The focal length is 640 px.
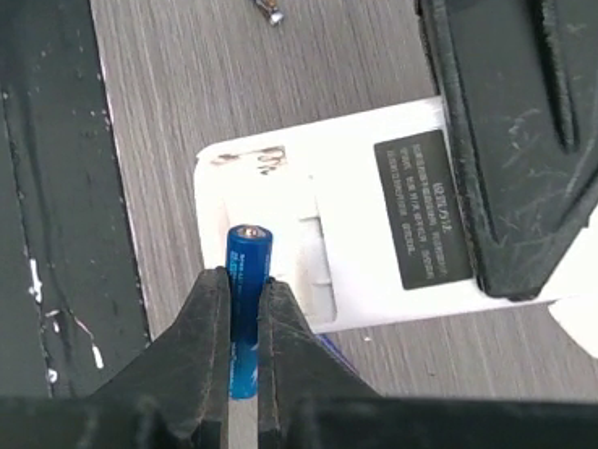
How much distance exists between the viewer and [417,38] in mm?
419

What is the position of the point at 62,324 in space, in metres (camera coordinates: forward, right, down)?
(0.361, -0.137, 0.058)

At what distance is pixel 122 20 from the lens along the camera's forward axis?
38.6cm

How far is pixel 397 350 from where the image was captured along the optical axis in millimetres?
397

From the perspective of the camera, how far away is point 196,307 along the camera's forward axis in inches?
4.55

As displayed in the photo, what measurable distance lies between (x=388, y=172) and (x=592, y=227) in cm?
4.7

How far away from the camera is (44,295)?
361 millimetres

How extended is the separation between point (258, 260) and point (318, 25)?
0.310 m

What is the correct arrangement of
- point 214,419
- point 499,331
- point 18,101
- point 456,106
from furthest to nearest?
point 499,331 > point 18,101 > point 456,106 > point 214,419

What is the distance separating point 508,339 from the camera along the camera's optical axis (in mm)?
411

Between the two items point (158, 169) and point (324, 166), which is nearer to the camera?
point (324, 166)

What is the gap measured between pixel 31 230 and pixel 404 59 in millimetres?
257

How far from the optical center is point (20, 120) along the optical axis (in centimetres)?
36.8

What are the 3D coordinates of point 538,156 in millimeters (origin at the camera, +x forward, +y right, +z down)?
(142, 52, -15)

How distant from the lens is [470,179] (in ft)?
0.470

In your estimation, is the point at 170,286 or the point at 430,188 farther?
the point at 170,286

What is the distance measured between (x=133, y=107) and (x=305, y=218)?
25.2cm

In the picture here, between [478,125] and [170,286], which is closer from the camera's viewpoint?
[478,125]

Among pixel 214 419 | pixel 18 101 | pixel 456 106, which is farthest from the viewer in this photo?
pixel 18 101

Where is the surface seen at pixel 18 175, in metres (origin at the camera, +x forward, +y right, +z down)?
(0.365, -0.166, -0.029)

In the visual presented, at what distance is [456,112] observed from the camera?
140mm

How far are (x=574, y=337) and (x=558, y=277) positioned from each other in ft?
0.965
